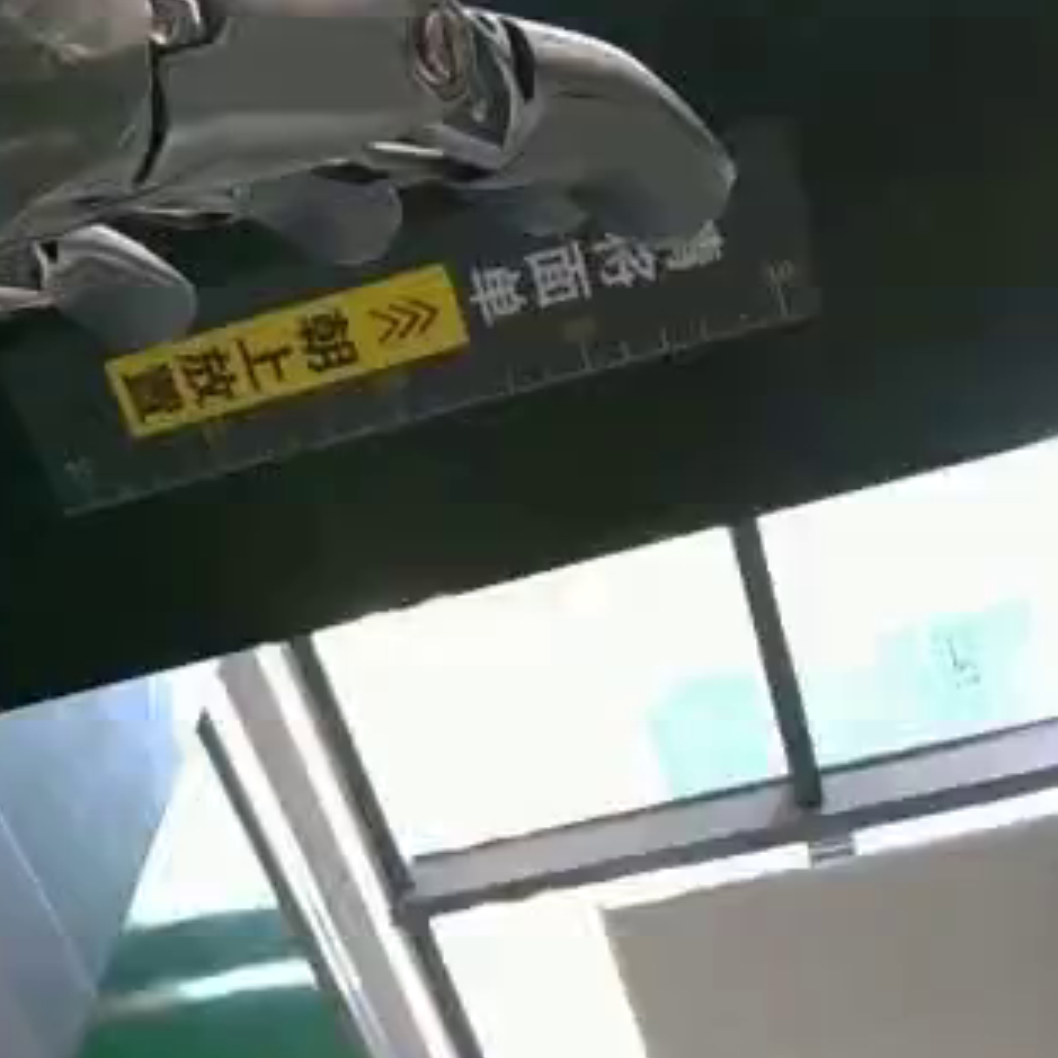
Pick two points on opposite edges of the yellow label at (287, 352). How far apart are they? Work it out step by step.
Physical size ≈ 8.6 cm
Endpoints: (118, 402), (459, 302)
Apparent size = √((459 - 118)² + (402 - 302)²) = 355 px
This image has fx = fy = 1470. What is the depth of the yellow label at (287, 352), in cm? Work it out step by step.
Depth = focal length × physical size / apparent size = 1470 × 8.6 / 355 = 35.6 cm
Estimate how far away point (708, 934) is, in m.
2.392
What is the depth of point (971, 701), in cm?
237.1
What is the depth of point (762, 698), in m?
2.384
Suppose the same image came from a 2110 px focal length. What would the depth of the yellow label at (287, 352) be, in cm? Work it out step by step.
Depth = focal length × physical size / apparent size = 2110 × 8.6 / 355 = 51.1 cm
